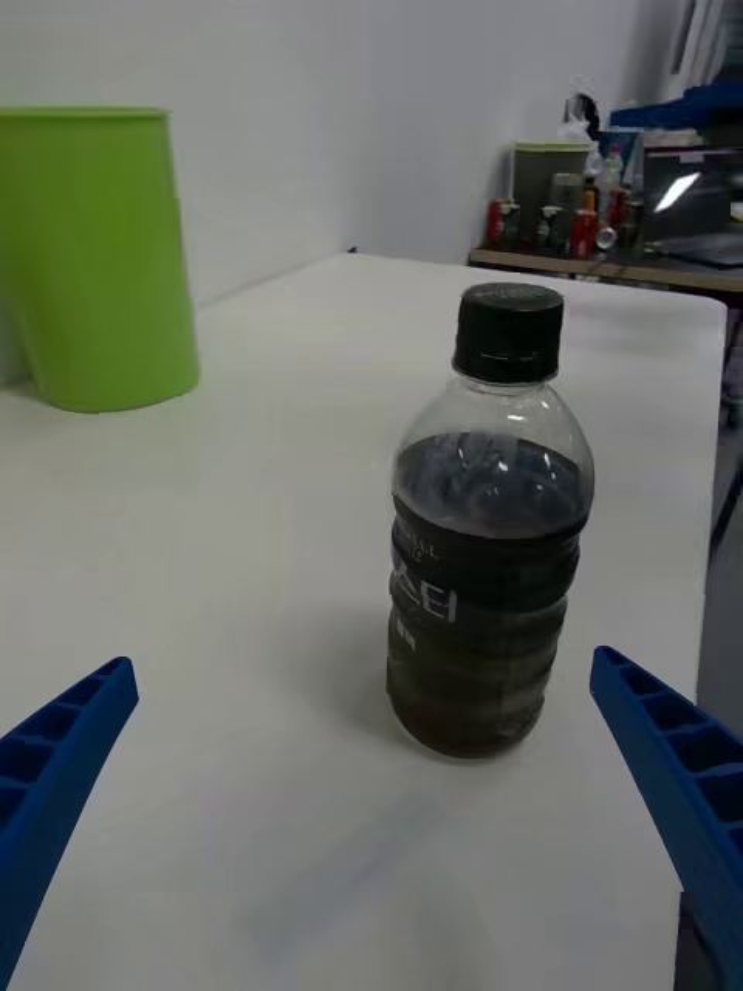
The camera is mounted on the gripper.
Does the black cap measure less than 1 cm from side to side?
No.
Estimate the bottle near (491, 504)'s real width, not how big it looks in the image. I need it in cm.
6.1
